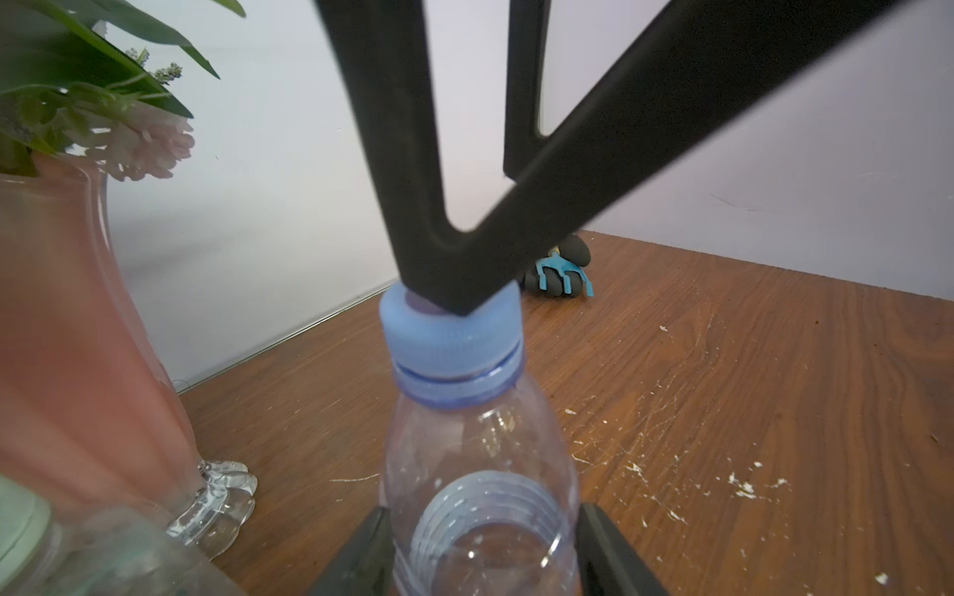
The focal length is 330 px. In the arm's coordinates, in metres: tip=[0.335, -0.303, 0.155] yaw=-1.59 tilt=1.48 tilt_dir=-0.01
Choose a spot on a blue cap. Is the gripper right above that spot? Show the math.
Blue cap: pixel (445, 346)
Spot straight below the gripper: (478, 514)
Offset right in the picture ~ -0.001 m
Offset up in the picture ~ 0.002 m
Picture right, in the arm's axes = (cos(yaw), sin(yaw)) = (cos(-1.59), sin(-1.59)) = (-0.019, -1.000)
Picture up, in the arm's axes = (-sin(yaw), cos(yaw)) = (1.000, -0.019)
Move = offset right * picture right + offset up * picture up = -0.001 * (-0.019, -1.000) + 0.002 * (1.000, -0.019) = (0.002, 0.001) m
Target = tip + move = (0.335, -0.303) + (0.002, 0.001) = (0.337, -0.302) m
Length of the move = sqrt(0.002**2 + 0.001**2) = 0.002 m
Lined up (within 0.02 m)? 0.002 < 0.02, so yes
